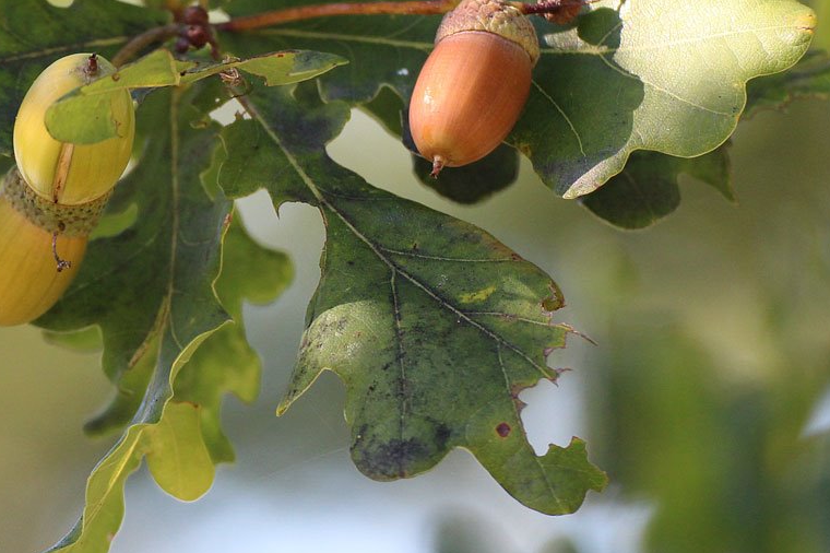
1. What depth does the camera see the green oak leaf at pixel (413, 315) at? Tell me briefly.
26.6cm.
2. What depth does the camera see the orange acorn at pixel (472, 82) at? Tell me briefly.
26.9cm.
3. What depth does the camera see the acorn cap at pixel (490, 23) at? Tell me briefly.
27.5cm.
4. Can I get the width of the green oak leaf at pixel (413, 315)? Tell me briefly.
That'd be about 4.0cm.
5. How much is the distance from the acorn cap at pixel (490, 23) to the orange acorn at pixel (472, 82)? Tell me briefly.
That's roughly 1.2cm.
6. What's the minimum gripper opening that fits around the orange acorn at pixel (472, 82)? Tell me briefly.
1.6cm wide.
